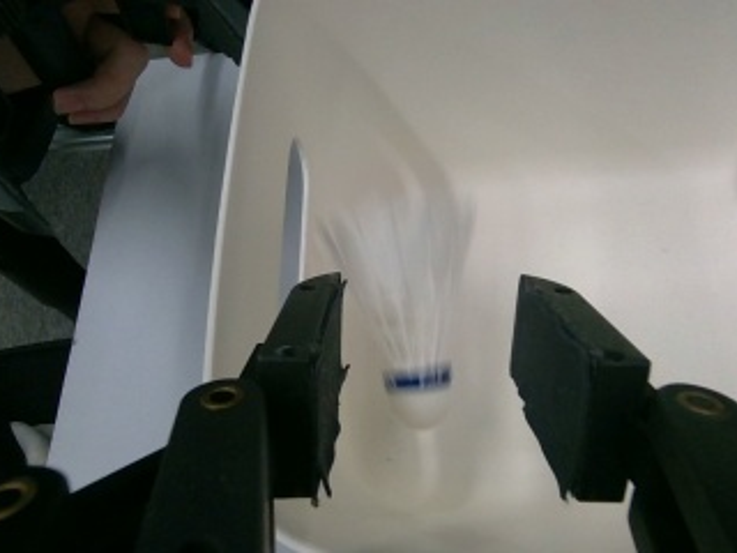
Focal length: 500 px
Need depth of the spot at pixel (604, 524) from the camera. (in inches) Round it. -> 8 inches
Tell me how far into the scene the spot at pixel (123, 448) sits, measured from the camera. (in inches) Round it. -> 10 inches
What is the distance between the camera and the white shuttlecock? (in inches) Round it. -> 10 inches
